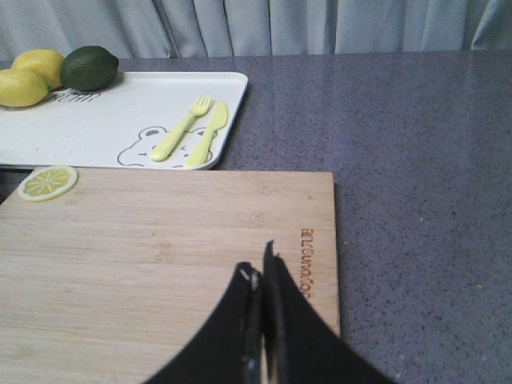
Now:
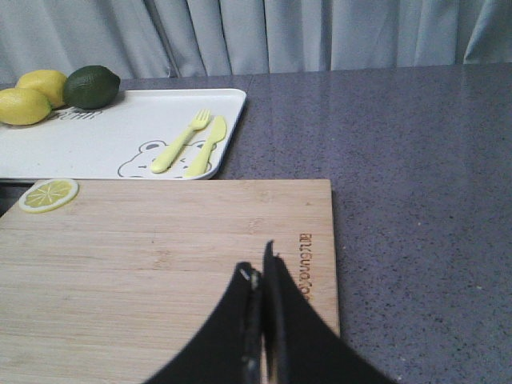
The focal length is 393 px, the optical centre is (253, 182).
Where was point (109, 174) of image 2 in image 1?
[108, 162]
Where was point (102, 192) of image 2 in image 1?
[102, 180]
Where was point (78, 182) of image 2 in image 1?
[77, 170]
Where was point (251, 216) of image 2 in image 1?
[252, 209]
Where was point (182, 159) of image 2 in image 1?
[183, 147]
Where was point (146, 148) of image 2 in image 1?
[146, 134]
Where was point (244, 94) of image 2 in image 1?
[245, 78]
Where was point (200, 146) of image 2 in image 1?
[201, 133]
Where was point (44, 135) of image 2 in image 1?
[42, 118]
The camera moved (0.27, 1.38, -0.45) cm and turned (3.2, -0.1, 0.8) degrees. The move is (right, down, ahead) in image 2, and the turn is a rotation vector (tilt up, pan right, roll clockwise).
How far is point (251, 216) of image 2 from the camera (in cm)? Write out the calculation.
In image 1: (252, 209)
Lens distortion: small
Corrected for the turn = (252, 209) rotated by (-3.2, 0.1, -0.8) degrees = (253, 231)
Parallax in y = 231 - 216 = 15 px
Pixels from centre = 231 - 182 = 49 px
Depth = (focal length * move down - pixels from centre * move ahead) / parallax = (393 * 1.38 - 49 * (-0.45)) / 15 = (542.34 - (-22.05)) / 15 = 564.39 / 15 = 37.6 cm
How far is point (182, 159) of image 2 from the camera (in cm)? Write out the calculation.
In image 1: (183, 147)
Lens distortion: small
Corrected for the turn = (183, 147) rotated by (-3.2, 0.1, -0.8) degrees = (184, 170)
Parallax in y = 170 - 159 = 11 px
Pixels from centre = 170 - 182 = -12 px
Depth = (focal length * move down - pixels from centre * move ahead) / parallax = (393 * 1.38 - (-12) * (-0.45)) / 11 = (542.34 - 5.4) / 11 = 536.94 / 11 = 48.8 cm
